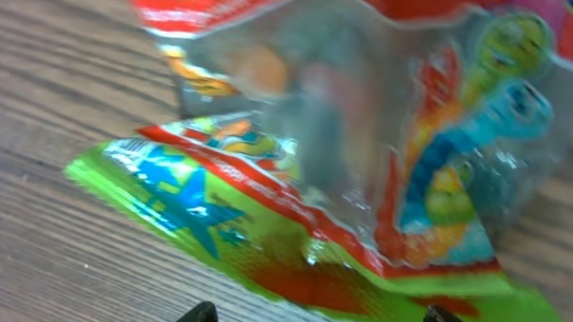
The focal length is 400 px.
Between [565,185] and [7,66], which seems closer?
[565,185]

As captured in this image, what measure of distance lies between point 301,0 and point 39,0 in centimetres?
9.7

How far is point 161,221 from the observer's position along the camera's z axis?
0.108 m

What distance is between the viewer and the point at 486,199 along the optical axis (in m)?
0.117

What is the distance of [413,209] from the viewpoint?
0.346 feet

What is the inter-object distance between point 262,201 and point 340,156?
0.026 metres

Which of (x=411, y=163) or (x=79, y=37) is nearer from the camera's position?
(x=411, y=163)

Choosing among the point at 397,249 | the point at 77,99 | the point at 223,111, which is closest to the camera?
the point at 397,249

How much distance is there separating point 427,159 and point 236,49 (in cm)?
6.7

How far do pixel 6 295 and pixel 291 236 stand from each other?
0.170 meters

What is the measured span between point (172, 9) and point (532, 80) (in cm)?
11.1

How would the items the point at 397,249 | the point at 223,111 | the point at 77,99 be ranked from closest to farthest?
the point at 397,249, the point at 223,111, the point at 77,99

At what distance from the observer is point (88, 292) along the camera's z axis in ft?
0.604

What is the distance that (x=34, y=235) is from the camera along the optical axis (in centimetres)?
18.3

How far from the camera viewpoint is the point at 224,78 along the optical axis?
0.422 feet

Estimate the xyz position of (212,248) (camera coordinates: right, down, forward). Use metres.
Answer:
(-0.020, 0.024, 0.109)

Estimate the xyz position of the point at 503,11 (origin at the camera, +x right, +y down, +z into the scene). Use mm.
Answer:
(58, -40, 103)

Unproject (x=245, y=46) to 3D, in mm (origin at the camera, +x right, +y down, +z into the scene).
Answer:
(-12, -35, 125)

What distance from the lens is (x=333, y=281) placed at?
111mm

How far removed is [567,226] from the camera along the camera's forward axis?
11.6cm

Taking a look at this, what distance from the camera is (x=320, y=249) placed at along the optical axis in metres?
0.113

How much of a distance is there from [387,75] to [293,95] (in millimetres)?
28
